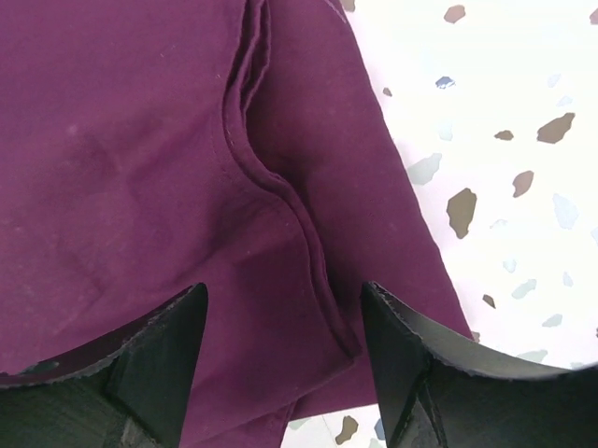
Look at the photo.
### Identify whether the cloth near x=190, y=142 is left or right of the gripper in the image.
left

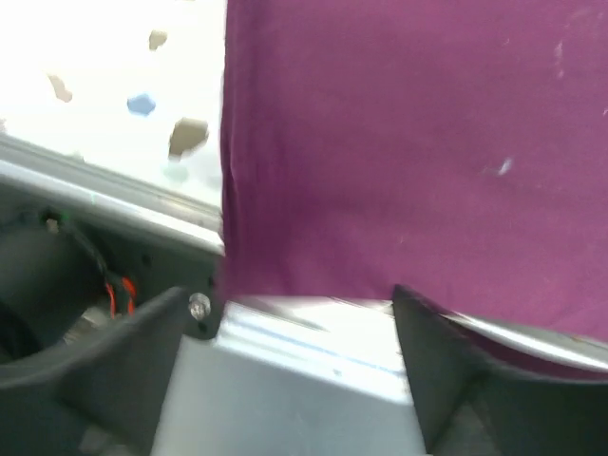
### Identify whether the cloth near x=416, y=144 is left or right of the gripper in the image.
right

